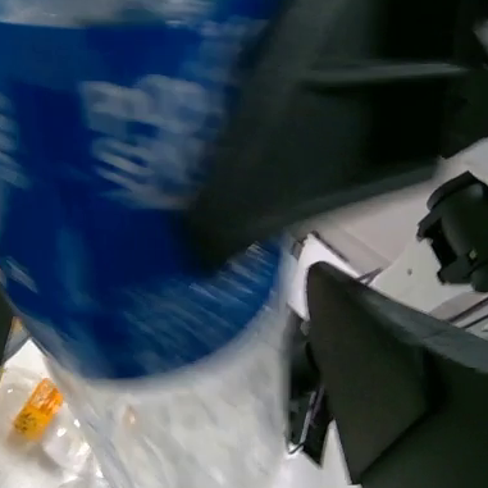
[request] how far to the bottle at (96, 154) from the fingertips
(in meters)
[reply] 0.083 m
